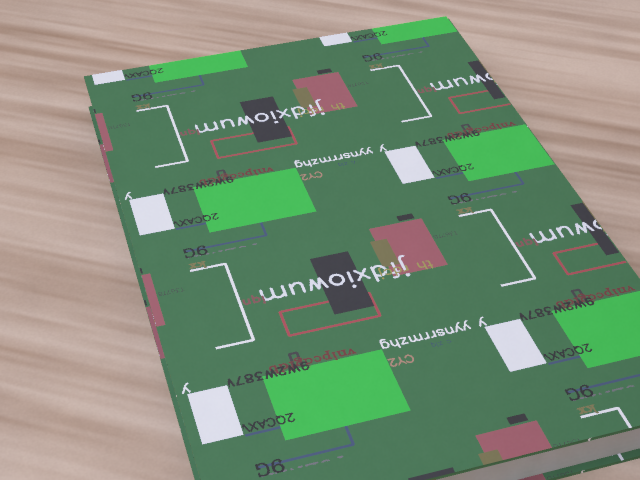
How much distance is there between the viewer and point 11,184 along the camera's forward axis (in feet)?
1.216

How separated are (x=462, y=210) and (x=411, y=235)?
0.018 m

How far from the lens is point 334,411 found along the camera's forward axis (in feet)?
0.941

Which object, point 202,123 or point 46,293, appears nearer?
point 46,293

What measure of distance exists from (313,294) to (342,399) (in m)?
0.036

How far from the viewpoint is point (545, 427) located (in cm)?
28.3

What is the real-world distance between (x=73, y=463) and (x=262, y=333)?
5.5 cm

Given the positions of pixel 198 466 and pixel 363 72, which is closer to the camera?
pixel 198 466

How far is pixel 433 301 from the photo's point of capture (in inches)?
12.37

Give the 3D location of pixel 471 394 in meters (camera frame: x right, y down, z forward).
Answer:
(0.036, 0.036, 0.291)

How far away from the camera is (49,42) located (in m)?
0.430

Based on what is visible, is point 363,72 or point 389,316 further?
point 363,72

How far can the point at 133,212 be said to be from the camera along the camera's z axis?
13.43 inches

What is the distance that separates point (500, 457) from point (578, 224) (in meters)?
0.086

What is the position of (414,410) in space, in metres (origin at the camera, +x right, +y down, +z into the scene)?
(0.022, 0.040, 0.287)

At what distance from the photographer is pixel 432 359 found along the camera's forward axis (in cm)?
29.9

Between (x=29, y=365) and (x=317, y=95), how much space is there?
0.414ft

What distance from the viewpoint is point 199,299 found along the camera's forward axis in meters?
0.315

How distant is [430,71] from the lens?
0.393 metres

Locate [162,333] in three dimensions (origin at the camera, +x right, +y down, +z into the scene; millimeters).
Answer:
(-39, 23, 306)

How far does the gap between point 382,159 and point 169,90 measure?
0.074 metres

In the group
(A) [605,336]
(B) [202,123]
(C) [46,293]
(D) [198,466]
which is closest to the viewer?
(D) [198,466]

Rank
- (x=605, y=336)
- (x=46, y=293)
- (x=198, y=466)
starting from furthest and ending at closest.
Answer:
(x=46, y=293) → (x=605, y=336) → (x=198, y=466)
